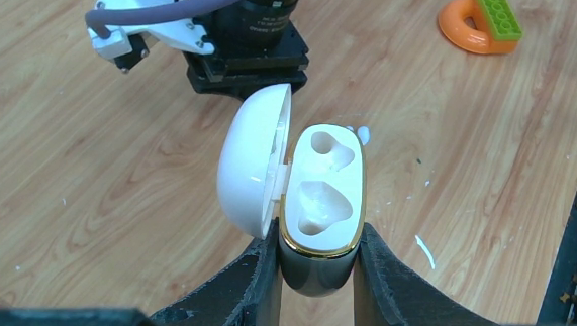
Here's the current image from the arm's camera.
[INFO] deeper of the surface at x=294, y=60 and the surface at x=213, y=115: The surface at x=213, y=115.
[INFO] the surface at x=294, y=60 ↔ the surface at x=213, y=115 distance: 5.2 inches.
[INFO] the surface at x=119, y=112 ↔ the surface at x=519, y=44 distance: 18.6 inches.
[INFO] the surface at x=498, y=232 depth from viewpoint: 15.6 inches.
[INFO] the surface at x=519, y=44 depth (from camera): 20.8 inches.
